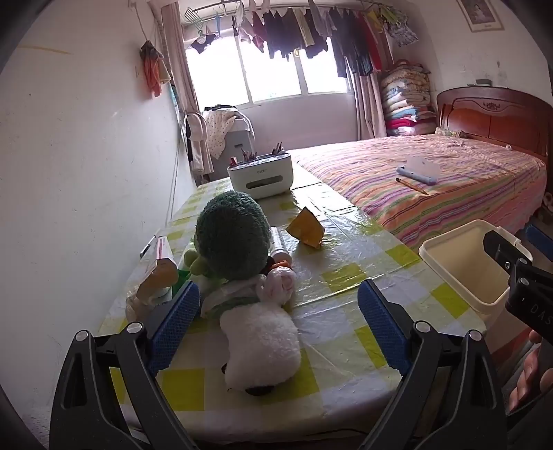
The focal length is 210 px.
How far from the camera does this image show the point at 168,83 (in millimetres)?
1300

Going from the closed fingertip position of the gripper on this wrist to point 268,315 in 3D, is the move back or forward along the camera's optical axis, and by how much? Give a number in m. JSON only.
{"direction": "forward", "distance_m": 0.066}

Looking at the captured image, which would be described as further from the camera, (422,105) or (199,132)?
(422,105)

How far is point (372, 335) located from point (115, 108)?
1.138 meters

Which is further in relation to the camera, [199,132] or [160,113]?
[199,132]

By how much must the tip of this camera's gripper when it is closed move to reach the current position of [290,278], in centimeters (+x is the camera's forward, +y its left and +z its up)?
(11.1, -1.5, -2.4)

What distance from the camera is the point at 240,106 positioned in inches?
96.70

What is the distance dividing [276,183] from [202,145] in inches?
56.58

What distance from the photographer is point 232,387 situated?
148 millimetres

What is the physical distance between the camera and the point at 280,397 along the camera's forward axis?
15.0cm

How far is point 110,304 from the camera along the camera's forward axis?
0.490 m

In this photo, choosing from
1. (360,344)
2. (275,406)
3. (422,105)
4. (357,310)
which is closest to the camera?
(275,406)

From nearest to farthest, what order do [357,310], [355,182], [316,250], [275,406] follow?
1. [275,406]
2. [357,310]
3. [316,250]
4. [355,182]

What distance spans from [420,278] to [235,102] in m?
2.891

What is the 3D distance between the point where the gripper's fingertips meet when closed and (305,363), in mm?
117

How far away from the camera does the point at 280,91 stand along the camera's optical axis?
2.498 m

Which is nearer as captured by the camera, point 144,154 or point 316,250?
point 316,250

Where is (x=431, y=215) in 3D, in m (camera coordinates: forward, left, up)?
(0.442, -0.392, 0.031)

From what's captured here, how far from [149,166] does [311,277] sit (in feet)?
3.491

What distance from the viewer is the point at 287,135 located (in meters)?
2.719

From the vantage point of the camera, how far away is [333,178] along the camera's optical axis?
0.766 m

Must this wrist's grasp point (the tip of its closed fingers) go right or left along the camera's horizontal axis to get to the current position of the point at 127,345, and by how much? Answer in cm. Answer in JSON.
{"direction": "left", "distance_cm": 5.5}

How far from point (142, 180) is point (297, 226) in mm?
883

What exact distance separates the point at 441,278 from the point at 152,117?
149.1cm

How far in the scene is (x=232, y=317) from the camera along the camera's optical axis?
0.668 feet

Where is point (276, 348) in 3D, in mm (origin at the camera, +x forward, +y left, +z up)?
(160, 1, -103)

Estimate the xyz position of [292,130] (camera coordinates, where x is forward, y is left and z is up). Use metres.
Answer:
(2.701, -0.207, 1.317)
